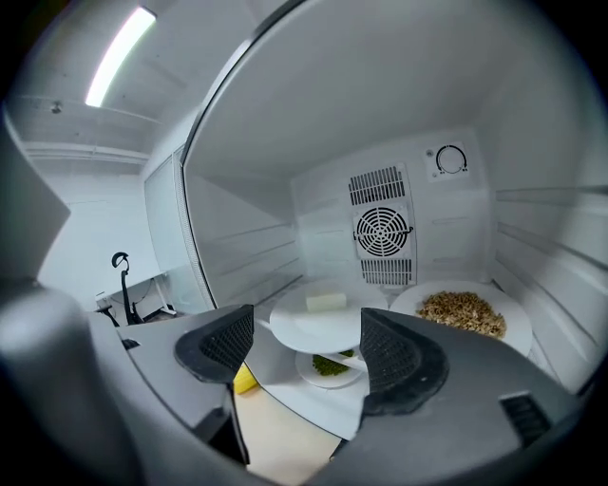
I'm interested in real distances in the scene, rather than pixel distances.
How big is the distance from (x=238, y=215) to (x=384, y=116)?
0.776 feet

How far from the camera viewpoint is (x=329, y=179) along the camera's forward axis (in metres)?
0.251

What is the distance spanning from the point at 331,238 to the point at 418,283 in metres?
0.179

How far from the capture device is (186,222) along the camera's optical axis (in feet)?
0.550

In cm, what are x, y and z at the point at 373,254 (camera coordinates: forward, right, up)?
(23.0, 11.8, -2.7)

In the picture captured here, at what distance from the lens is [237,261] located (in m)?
0.209

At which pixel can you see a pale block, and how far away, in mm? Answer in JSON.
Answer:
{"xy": [326, 302], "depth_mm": 176}

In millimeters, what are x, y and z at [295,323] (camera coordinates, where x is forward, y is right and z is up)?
(162, -11, -104)

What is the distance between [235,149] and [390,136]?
0.675ft

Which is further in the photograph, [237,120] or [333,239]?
[333,239]

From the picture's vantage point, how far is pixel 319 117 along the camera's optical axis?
4.51 inches

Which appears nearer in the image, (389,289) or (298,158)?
(298,158)

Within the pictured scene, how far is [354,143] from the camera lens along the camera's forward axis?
7.02 inches

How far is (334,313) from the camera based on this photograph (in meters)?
0.164

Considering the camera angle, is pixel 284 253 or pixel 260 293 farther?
pixel 284 253

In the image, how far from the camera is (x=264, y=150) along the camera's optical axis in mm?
157

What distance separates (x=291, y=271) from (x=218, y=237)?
0.532 feet

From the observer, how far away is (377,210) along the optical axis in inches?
8.27
